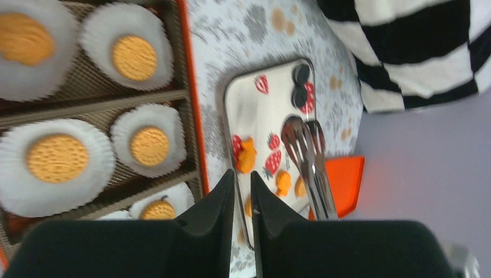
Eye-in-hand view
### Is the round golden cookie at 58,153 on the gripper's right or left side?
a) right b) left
b

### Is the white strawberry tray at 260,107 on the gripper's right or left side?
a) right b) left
a

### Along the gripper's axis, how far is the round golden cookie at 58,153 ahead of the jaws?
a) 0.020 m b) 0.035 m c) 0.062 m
c

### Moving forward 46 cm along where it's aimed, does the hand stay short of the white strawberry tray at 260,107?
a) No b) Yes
a

